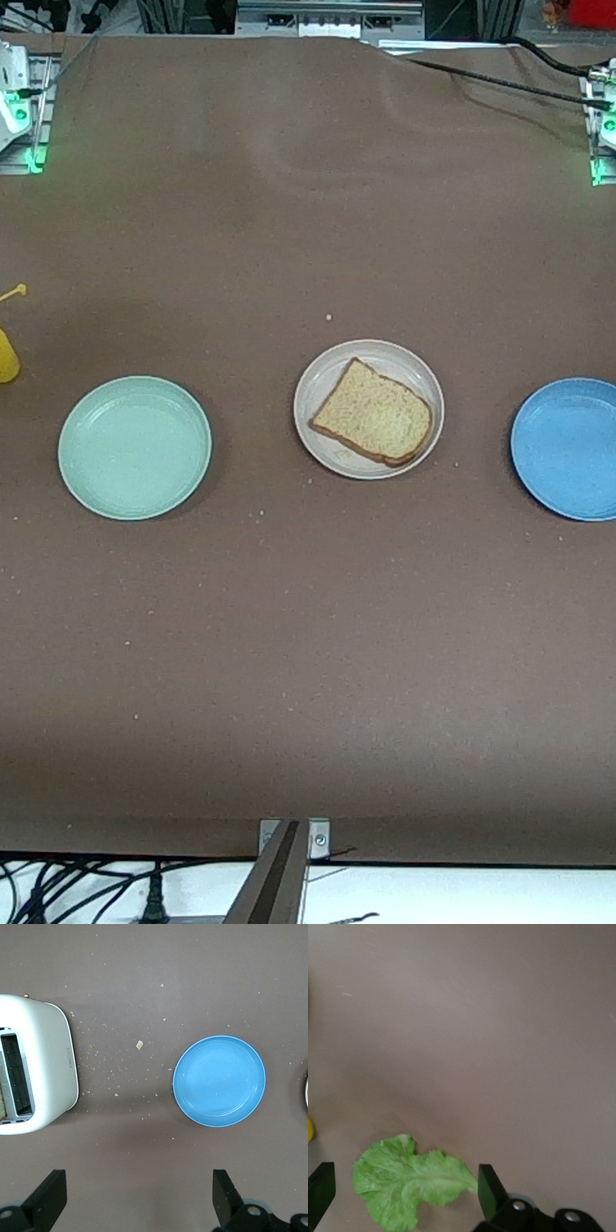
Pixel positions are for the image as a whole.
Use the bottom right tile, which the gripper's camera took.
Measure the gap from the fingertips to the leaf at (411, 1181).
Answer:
0.154m
